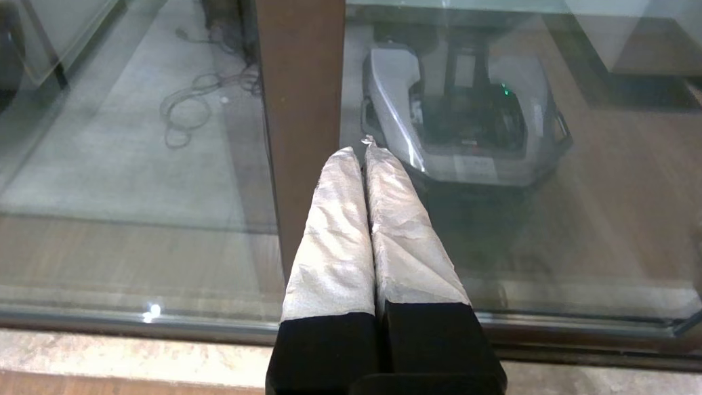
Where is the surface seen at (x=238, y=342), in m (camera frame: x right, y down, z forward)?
(-0.189, 0.242, 0.729)

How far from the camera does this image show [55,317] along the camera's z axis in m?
0.715

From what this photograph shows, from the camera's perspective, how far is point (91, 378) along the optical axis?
67.7 cm

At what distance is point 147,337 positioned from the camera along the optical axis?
72.4cm

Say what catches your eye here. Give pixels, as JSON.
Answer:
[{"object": "brown overlapping post", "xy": [299, 72]}]

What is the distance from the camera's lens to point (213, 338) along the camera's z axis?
723 mm

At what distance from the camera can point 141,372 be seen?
68.6 cm

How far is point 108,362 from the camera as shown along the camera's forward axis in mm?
692

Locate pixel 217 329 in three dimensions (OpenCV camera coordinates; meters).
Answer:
(-0.222, 0.218, 0.719)

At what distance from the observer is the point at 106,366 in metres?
0.688

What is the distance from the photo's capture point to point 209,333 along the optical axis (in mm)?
720
